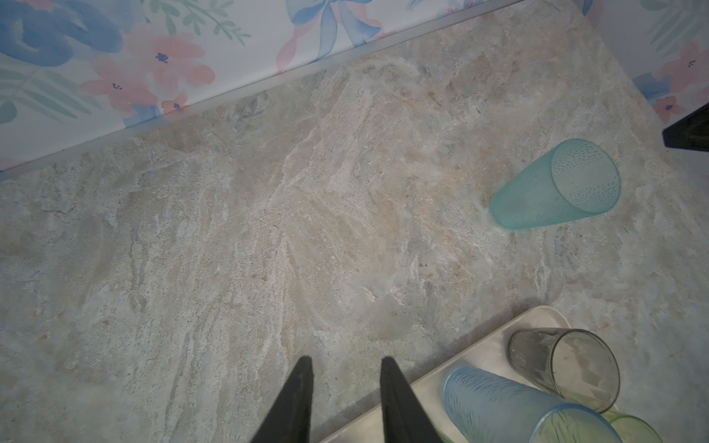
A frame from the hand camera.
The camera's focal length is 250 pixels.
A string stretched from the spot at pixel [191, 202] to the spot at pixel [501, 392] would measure 40.4 cm.
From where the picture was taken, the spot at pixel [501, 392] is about 22.6 cm away.
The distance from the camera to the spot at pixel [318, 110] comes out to 38.1 cm.
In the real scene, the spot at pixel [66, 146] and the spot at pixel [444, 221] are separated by 53.8 cm, point to point.
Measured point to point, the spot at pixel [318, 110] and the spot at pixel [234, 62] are 13.3 cm apart.
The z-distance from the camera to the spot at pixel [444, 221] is 36.1 cm.
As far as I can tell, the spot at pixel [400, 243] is 34.7 cm from the camera.
